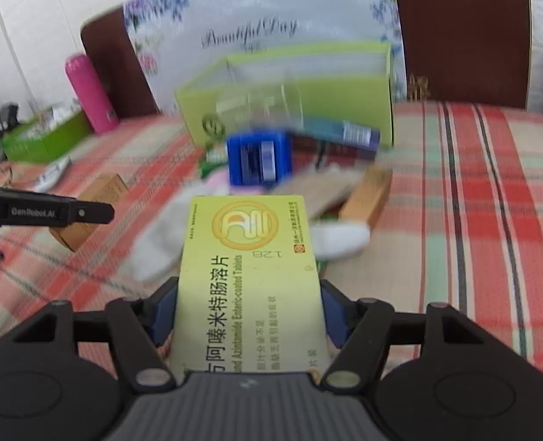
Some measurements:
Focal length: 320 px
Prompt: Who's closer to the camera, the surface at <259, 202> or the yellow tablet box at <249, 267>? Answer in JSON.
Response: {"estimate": "yellow tablet box at <249, 267>"}

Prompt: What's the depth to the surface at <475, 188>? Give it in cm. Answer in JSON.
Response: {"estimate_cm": 28.0}

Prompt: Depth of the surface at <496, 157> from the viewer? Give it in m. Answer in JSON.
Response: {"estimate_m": 0.300}

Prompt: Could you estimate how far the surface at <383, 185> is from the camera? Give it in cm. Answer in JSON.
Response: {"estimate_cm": 27.3}

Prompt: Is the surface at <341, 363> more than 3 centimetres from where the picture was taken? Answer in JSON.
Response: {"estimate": true}

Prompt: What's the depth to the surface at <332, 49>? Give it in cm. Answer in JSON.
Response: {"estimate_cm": 42.8}

